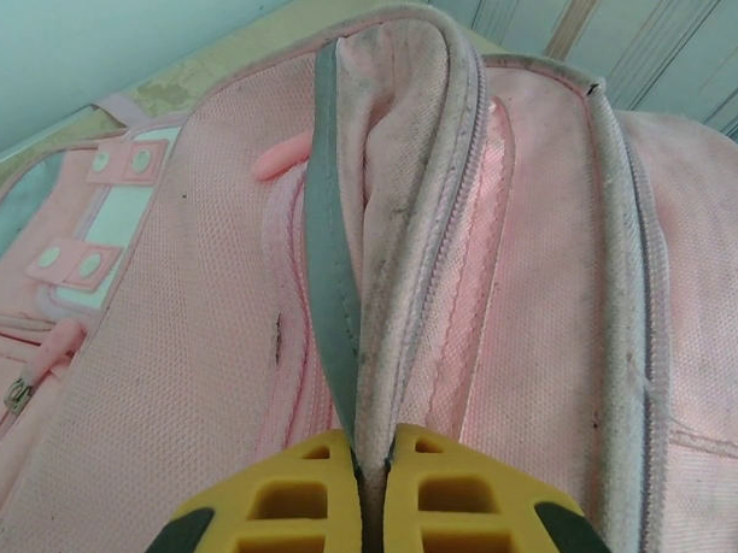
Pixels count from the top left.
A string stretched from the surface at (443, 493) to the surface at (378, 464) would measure 1 cm.
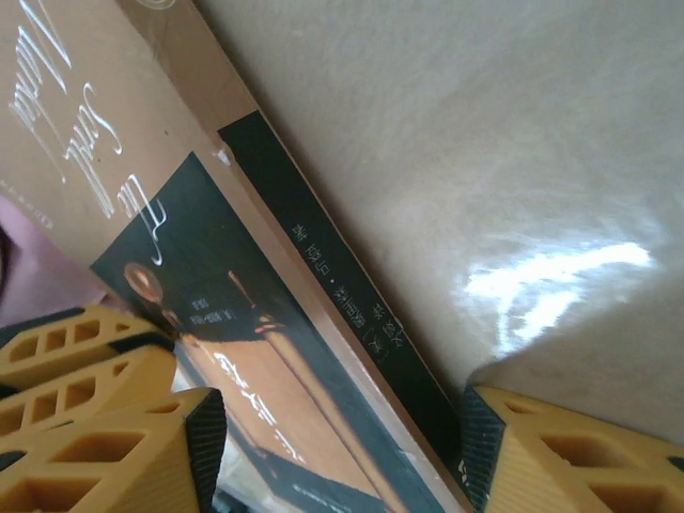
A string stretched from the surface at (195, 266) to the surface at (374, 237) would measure 5 cm.
